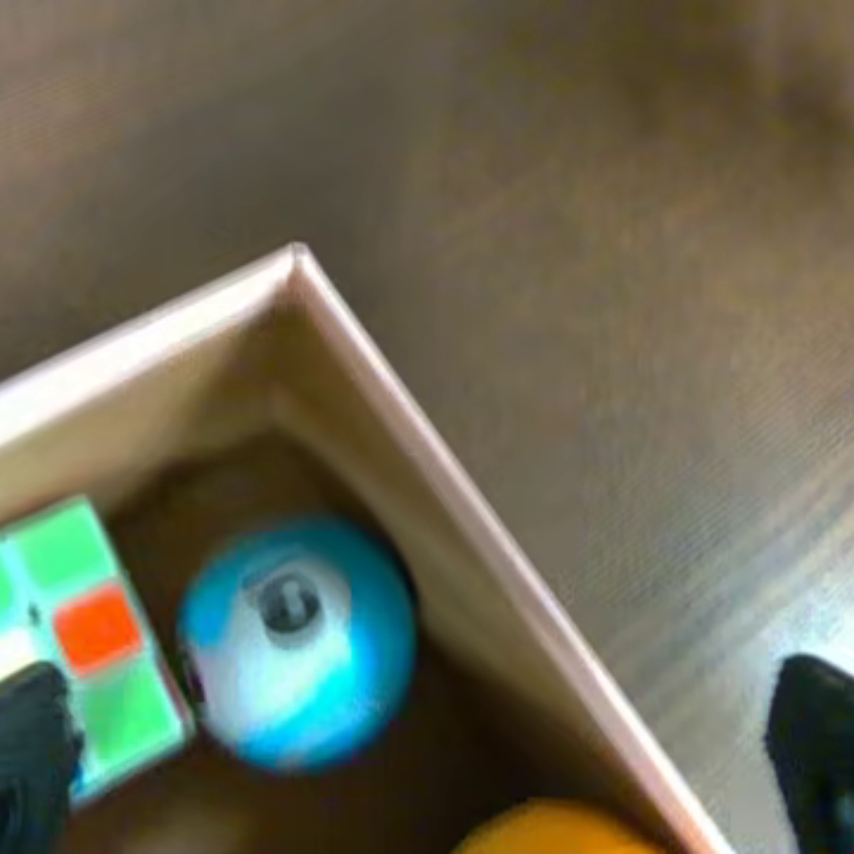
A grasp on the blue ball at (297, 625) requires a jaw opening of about 5 centimetres.
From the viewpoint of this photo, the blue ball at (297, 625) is 17 centimetres away.
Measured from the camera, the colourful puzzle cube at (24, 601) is 16 centimetres away.
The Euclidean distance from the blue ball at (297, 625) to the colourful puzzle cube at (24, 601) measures 6 centimetres.
